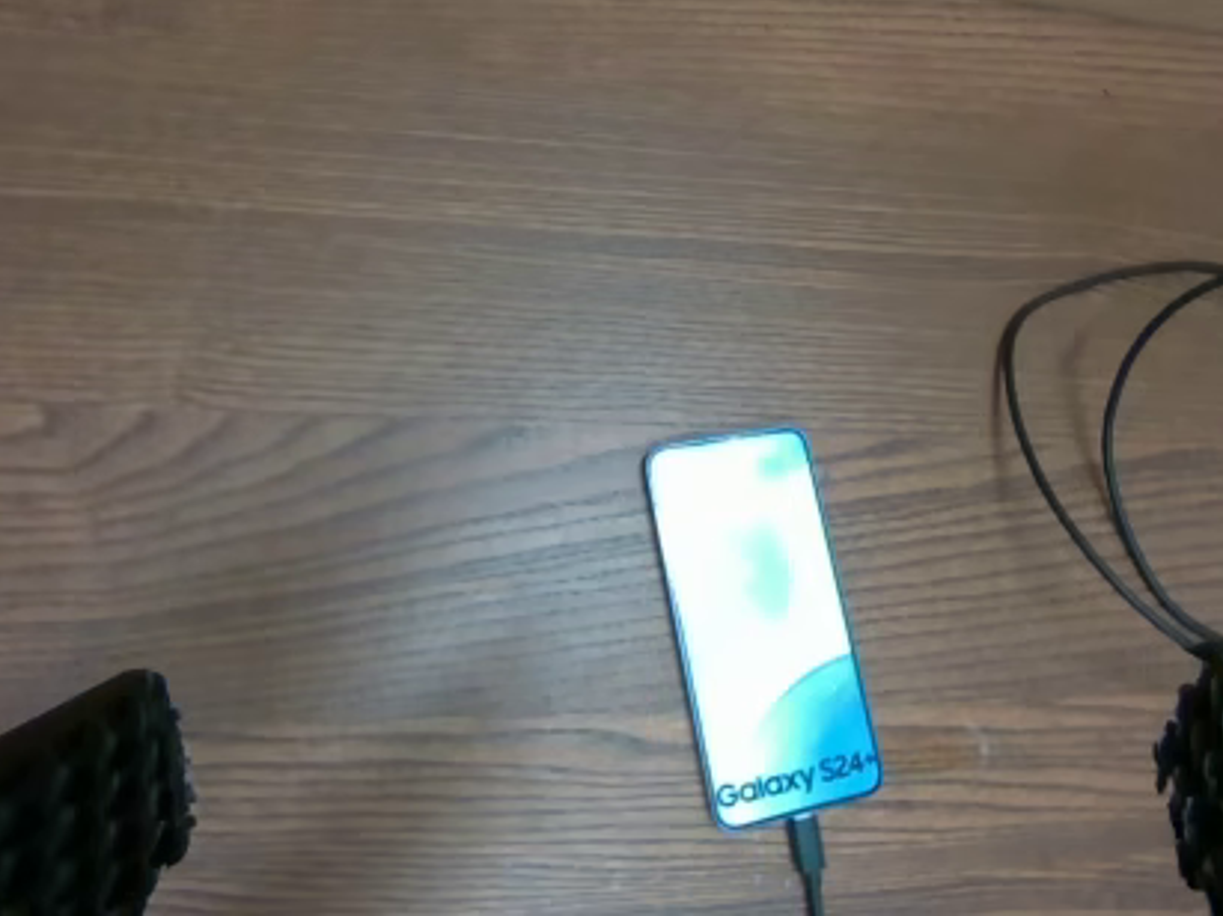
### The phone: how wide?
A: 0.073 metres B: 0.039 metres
A

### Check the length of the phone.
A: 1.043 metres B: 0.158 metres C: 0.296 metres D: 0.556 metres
B

